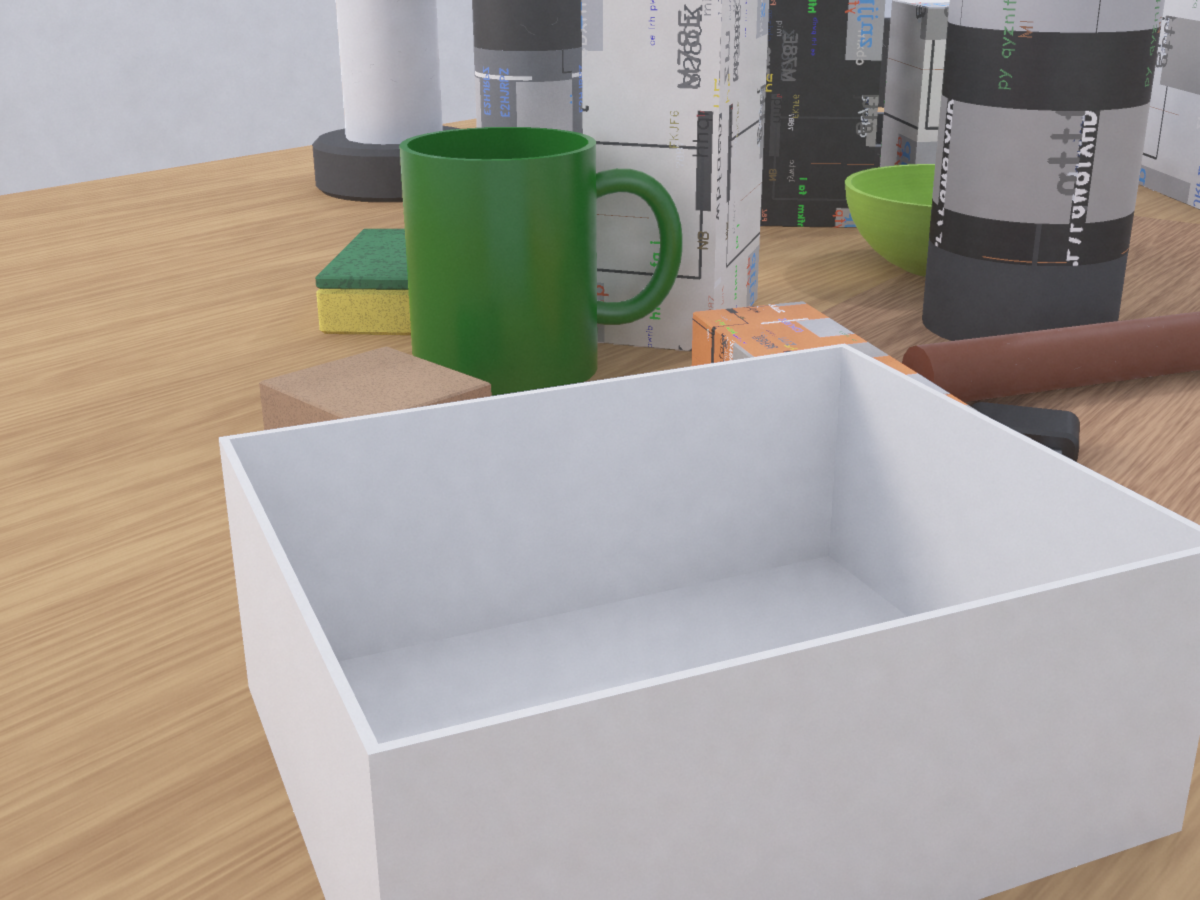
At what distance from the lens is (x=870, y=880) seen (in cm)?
26.5

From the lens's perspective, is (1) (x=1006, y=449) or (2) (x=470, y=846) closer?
(2) (x=470, y=846)

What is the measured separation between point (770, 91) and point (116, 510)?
49.2 cm

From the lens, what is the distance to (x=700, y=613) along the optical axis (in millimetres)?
385

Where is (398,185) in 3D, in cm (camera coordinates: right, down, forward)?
(-13.2, -17.4, 89.8)

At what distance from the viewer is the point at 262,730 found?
1.108 ft

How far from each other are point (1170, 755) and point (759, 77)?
41.9 cm

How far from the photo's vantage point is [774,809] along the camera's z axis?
0.247m

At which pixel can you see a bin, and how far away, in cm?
[694, 570], 39.9 cm

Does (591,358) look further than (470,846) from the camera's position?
Yes

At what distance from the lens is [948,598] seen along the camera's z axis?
0.363 metres

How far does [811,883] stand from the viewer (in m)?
0.258

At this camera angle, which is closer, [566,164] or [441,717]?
[441,717]

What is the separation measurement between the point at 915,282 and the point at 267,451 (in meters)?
0.461

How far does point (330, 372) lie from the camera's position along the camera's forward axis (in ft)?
1.651

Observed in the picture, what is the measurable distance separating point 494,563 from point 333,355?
0.265 metres

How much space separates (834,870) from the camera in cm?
25.9

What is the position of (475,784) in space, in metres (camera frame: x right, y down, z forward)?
(-0.020, 0.054, 0.218)
